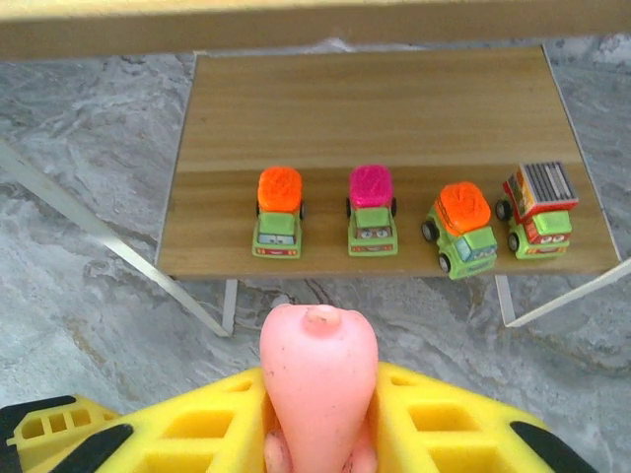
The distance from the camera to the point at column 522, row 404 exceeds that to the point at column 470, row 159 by 8 cm.
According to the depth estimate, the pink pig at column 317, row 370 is 8 cm from the camera.
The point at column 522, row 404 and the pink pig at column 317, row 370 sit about 35 cm from each other.
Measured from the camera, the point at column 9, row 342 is 39 cm away.
